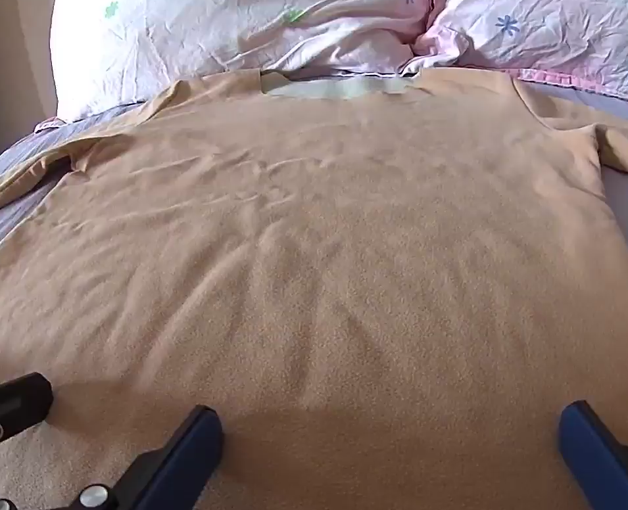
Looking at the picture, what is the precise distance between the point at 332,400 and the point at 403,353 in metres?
0.029

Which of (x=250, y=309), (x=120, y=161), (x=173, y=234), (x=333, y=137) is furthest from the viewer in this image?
(x=120, y=161)

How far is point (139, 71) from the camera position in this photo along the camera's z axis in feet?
1.447

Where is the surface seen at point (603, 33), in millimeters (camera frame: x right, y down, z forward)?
(308, -269, 320)

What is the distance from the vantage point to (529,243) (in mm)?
165

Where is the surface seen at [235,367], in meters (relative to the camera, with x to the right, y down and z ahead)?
(-0.029, 0.038, 0.137)

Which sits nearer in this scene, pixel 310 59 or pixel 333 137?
pixel 333 137

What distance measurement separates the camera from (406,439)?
0.349 feet

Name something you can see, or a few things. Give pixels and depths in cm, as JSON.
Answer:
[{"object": "shirt", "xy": [625, 319], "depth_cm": 12.0}]

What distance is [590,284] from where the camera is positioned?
0.451 feet

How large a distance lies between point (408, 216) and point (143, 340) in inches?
5.25

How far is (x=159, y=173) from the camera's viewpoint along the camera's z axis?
0.275 meters

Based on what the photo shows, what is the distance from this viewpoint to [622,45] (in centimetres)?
32.0

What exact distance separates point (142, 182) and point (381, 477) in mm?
251

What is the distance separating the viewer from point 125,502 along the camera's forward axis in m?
0.066

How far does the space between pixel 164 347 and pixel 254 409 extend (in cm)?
4.9

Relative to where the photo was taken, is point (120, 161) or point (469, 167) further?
point (120, 161)

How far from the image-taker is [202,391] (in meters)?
0.130
